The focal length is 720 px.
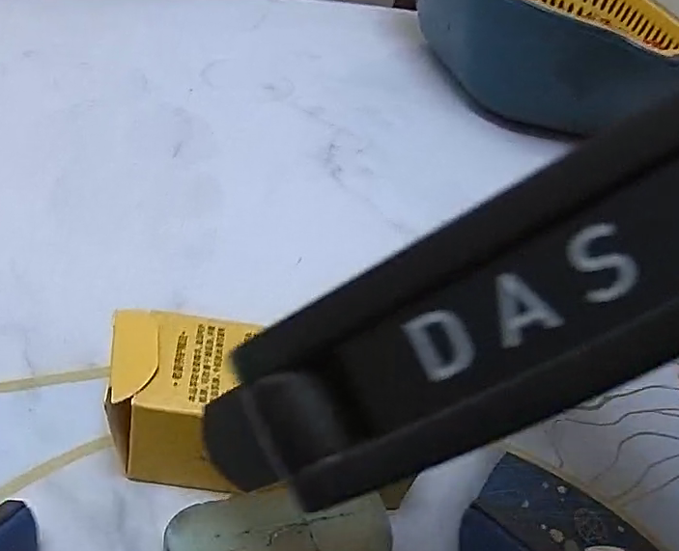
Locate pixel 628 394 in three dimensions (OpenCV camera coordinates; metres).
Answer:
(0.105, 0.040, 0.243)

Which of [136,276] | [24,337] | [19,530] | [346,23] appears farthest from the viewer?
[346,23]

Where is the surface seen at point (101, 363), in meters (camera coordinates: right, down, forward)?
(-0.066, 0.024, 0.194)

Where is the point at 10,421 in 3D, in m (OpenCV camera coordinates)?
(-0.085, 0.037, 0.171)

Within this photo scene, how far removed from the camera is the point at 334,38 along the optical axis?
419mm

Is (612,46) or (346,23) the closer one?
(612,46)

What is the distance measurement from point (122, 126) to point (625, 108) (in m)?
0.259

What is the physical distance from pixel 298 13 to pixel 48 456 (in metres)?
0.348

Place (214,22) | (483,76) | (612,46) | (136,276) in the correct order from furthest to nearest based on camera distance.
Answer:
(214,22) > (483,76) > (612,46) > (136,276)

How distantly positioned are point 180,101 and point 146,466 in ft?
0.653

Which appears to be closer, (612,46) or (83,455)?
(83,455)

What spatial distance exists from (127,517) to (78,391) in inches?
1.64

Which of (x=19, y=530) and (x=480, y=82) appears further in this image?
(x=480, y=82)

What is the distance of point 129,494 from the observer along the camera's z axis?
0.542ft

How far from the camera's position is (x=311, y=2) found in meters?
0.462

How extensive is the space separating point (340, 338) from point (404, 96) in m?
0.326

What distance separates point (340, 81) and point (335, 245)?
144mm

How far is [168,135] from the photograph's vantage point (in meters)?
0.293

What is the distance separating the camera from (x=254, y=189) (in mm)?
277

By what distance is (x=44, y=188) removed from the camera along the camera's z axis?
0.247 m

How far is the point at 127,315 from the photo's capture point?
169mm

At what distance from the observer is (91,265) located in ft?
0.731

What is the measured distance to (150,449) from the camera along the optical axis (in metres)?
0.161
